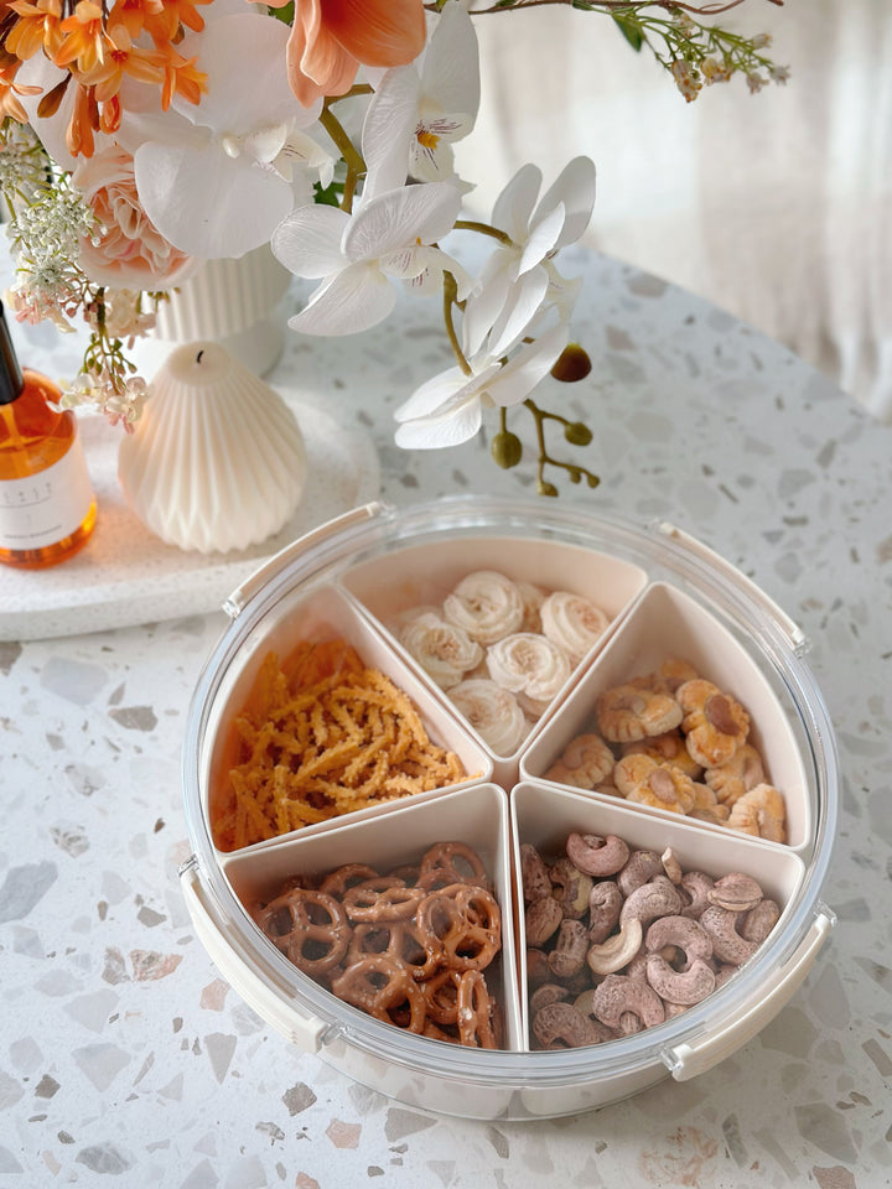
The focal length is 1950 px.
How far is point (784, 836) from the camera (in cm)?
75.1
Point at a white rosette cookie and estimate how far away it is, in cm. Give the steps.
Pixel: (492, 714)
Endpoints: (461, 683), (520, 743)
Size in the image = √((520 − 461)² + (743 − 683)²) = 84 px
Actual size ≈ 3.4 cm
Distance = focal length × actual size ÷ size in the image = 1950 × 3.4 ÷ 84 = 78.9 cm
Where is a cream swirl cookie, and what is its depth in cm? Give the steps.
Pixel: (528, 665)
Endpoints: (487, 652), (566, 679)
Size in the image = √((566 − 487)² + (679 − 652)²) = 83 px
Actual size ≈ 3.4 cm
Distance = focal length × actual size ÷ size in the image = 1950 × 3.4 ÷ 83 = 79.9 cm
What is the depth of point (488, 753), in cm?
75.1
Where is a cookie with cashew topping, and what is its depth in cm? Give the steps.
Pixel: (711, 722)
Endpoints: (694, 680), (726, 762)
Size in the image = √((726 − 694)² + (762 − 680)²) = 88 px
Actual size ≈ 3.5 cm
Distance = focal length × actual size ÷ size in the image = 1950 × 3.5 ÷ 88 = 77.6 cm
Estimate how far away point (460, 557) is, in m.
0.822
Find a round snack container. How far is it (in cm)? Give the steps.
Pixel: (513, 784)
Endpoints: (186, 784), (835, 789)
Size in the image = √((835 − 186)² + (789 − 784)²) = 649 px
Actual size ≈ 25.0 cm
Distance = focal length × actual size ÷ size in the image = 1950 × 25.0 ÷ 649 = 75.1 cm
